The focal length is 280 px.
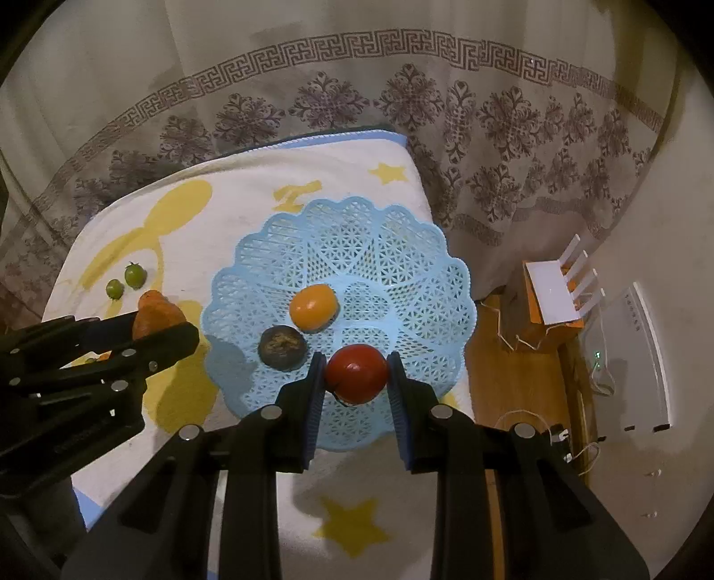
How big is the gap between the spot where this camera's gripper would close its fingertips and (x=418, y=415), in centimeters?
5.5

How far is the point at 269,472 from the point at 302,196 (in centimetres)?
32.0

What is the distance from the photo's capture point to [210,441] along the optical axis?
2.56 inches

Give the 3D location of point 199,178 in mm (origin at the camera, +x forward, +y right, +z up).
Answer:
(421, -287, 211)

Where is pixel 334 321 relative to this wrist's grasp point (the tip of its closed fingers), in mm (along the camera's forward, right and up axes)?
(118, -18, 11)

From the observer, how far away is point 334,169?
349 millimetres

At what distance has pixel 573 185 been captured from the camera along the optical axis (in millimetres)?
531

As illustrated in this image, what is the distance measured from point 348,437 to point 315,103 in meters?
0.512

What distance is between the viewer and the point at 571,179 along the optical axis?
51.5 cm

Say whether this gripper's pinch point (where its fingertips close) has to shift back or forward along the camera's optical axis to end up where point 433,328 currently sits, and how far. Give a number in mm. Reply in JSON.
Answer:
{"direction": "forward", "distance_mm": 86}

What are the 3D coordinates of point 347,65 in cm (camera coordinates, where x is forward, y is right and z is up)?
(34.0, -1.0, 37.5)

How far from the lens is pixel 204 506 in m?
0.047

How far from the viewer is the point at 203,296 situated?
28.7cm

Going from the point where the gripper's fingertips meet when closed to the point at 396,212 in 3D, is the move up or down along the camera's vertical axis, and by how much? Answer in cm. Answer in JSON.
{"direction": "up", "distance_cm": 10.9}

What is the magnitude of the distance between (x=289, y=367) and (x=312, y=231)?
0.133 m

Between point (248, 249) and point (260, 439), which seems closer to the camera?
point (260, 439)

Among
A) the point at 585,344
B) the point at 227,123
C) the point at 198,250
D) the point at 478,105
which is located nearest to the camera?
the point at 198,250

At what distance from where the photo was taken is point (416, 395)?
0.290 feet

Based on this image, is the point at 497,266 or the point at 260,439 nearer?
the point at 260,439

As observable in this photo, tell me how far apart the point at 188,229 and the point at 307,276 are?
227mm

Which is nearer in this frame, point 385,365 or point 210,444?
point 210,444

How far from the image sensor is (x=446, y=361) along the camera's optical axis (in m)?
0.183

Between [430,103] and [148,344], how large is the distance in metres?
0.534

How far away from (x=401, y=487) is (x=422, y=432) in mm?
151

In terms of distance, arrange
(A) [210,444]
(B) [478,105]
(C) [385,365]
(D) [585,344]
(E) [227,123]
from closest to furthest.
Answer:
(A) [210,444] < (C) [385,365] < (B) [478,105] < (E) [227,123] < (D) [585,344]

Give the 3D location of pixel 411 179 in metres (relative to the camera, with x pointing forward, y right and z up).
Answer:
(0.336, 0.076, 0.150)

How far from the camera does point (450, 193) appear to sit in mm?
469
